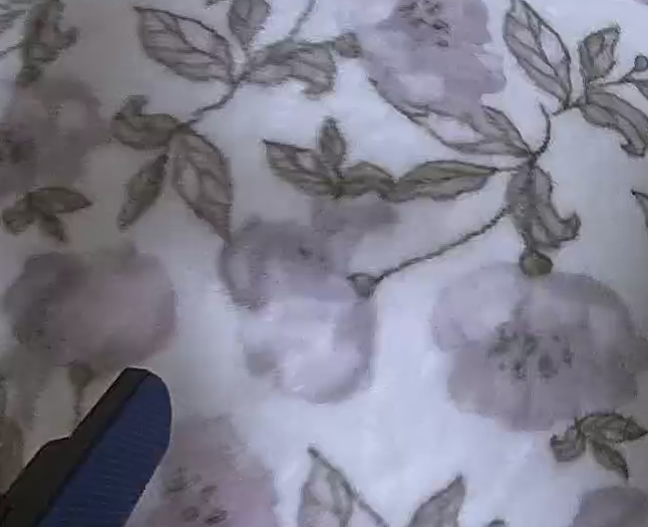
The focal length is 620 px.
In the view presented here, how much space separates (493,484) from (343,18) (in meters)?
0.181

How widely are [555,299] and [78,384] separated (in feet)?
0.535

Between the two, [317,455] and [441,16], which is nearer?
[317,455]

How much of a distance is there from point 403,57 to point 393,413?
131 millimetres

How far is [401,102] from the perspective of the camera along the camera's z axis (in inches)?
8.69

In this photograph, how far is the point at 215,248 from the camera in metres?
0.206

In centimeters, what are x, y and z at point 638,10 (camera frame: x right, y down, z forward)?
(13.9, -11.2, 23.3)

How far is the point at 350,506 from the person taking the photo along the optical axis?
18.2cm

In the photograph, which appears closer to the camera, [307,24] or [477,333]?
[477,333]

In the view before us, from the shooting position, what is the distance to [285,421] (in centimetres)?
19.0

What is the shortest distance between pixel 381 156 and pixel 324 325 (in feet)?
0.208

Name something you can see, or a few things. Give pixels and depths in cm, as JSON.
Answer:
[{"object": "floral cloth", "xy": [211, 88], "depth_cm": 22.3}]

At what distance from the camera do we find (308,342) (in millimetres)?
197

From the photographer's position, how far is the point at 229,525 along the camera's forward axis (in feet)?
0.591

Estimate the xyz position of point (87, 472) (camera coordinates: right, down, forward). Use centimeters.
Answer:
(-3.7, 3.3, 8.8)

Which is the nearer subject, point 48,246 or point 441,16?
point 48,246

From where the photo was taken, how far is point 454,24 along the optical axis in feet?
0.758

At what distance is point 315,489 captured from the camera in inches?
7.23
